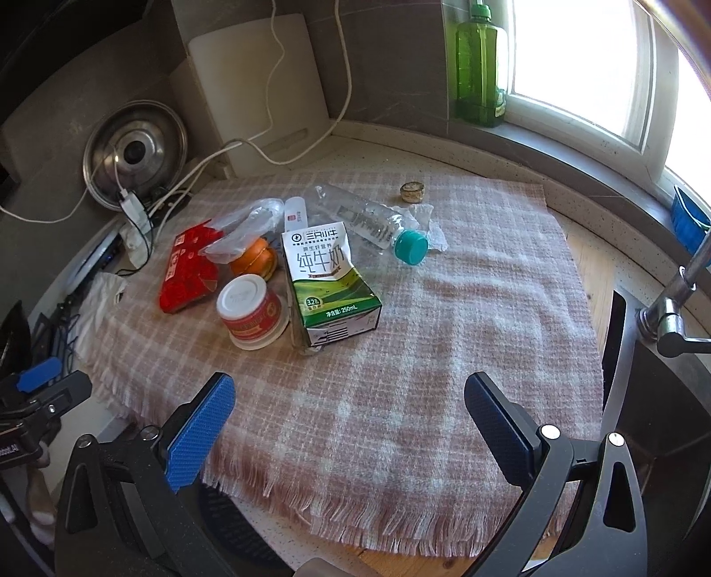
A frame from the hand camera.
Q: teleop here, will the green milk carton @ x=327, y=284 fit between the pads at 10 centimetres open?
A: Yes.
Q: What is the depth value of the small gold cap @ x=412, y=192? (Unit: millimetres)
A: 356 millimetres.
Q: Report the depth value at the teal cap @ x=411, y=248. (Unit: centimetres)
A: 25.0 centimetres from the camera.
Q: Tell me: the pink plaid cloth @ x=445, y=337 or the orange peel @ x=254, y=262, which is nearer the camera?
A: The pink plaid cloth is nearer the lens.
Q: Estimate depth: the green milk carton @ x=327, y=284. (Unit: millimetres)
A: 225 millimetres from the camera.
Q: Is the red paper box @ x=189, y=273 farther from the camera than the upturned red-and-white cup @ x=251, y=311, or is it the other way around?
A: Farther: the red paper box
